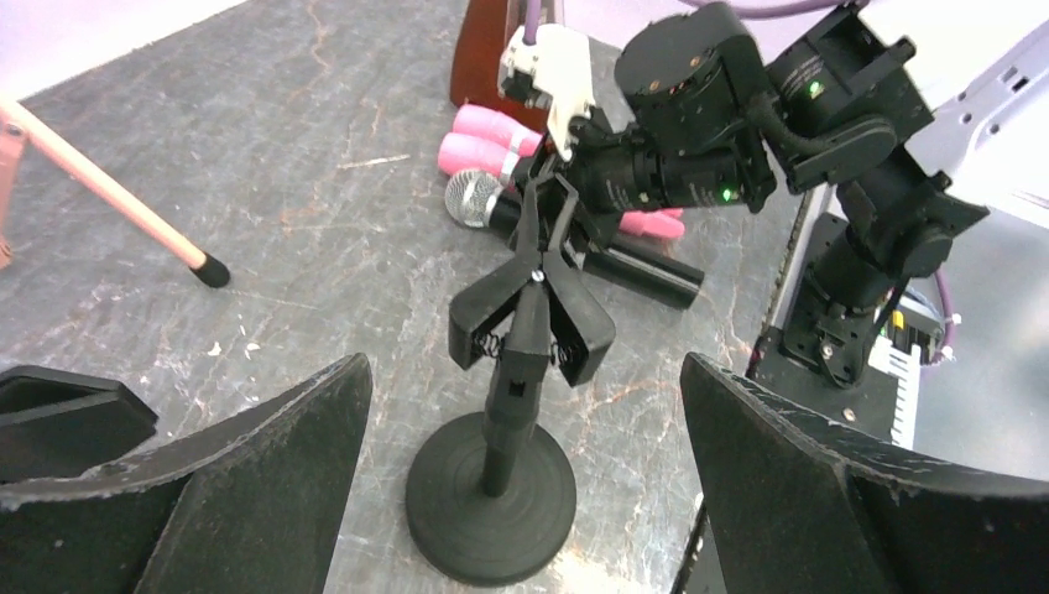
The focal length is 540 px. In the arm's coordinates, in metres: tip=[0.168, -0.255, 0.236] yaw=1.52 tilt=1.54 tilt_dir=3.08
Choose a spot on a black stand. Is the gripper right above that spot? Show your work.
Black stand: pixel (495, 494)
Going straight down, the gripper lands at: (488, 546)
Error right in the picture ≈ 0.003 m
Error up in the picture ≈ 0.028 m
Picture right, in the arm's axes = (cos(yaw), sin(yaw)) = (cos(1.52), sin(1.52)) = (0.051, 0.999)
Picture up, in the arm's axes = (-sin(yaw), cos(yaw)) = (-0.999, 0.051)
Move = error right * picture right + error up * picture up = 0.003 * (0.051, 0.999) + 0.028 * (-0.999, 0.051) = (-0.028, 0.004) m
Target = tip + move = (0.168, -0.255) + (-0.028, 0.004) = (0.140, -0.251) m
Distance to move = sqrt((-0.028)^2 + 0.004^2) = 0.028 m
Lined up (within 0.02 m)? 0.028 >= 0.02, so no
